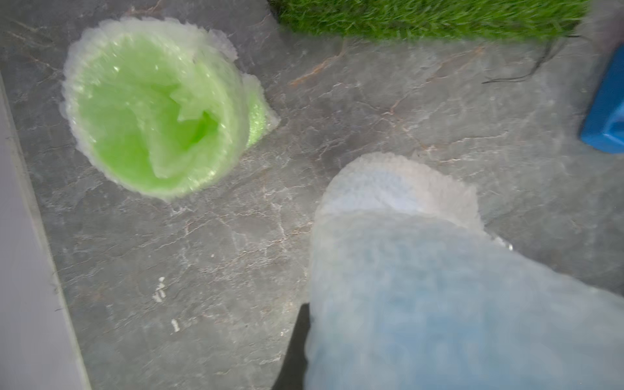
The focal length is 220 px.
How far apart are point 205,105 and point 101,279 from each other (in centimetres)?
36.2

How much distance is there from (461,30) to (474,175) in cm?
15.9

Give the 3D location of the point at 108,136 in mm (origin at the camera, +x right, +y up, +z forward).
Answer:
(-127, 32, 133)

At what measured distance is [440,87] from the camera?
27.4cm

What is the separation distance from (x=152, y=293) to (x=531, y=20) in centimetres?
57.6

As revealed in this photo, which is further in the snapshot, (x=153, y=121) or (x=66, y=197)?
(x=66, y=197)

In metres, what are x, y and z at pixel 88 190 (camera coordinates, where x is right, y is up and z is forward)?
(-0.329, 0.002, 0.316)

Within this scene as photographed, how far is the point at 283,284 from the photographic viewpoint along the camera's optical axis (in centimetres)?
31.0

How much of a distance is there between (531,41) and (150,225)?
544mm

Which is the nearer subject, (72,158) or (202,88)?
(202,88)

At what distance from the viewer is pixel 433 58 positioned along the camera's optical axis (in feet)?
0.891

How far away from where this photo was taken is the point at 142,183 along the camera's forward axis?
5.39 inches

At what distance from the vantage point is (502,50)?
0.872ft

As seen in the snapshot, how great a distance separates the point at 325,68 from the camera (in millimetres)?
280

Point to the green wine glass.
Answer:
[152,111]

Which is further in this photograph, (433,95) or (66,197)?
(66,197)

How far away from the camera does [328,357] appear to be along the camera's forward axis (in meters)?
0.063

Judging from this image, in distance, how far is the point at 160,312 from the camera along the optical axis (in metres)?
0.327
